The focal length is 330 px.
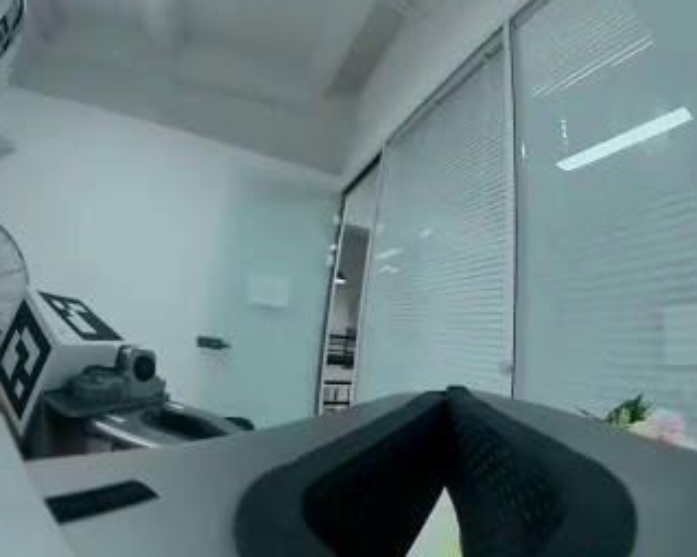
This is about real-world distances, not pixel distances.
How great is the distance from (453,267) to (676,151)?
0.73 meters

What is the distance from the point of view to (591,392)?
527 millimetres

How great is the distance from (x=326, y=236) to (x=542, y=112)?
81.49 inches

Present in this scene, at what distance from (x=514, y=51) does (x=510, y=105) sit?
9.90 inches

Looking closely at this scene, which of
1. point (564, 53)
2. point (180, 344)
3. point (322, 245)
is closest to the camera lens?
point (564, 53)

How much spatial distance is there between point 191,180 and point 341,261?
50.65 inches

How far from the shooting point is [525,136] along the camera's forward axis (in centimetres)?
77.7

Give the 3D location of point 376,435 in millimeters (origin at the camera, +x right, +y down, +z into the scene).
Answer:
(6, 40, 83)

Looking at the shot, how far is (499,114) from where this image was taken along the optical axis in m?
0.90

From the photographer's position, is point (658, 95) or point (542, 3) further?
point (542, 3)

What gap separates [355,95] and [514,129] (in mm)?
2509

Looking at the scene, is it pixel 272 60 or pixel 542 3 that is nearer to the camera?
pixel 542 3

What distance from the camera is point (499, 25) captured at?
3.014 ft

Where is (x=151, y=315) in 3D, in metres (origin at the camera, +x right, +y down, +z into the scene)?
(-1.336, 0.273, 2.244)

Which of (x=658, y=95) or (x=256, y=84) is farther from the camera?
(x=256, y=84)

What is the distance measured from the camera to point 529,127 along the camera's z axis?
76.5cm

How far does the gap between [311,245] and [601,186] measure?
7.327 ft

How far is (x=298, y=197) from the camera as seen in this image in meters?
2.63

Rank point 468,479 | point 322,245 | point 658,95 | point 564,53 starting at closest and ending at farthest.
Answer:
point 468,479
point 658,95
point 564,53
point 322,245

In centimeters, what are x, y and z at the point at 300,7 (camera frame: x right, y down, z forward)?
(-49.2, -200.9, 208.4)

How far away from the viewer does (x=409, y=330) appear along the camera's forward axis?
125.9cm

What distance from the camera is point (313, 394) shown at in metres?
2.51

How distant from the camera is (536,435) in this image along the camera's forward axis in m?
0.07
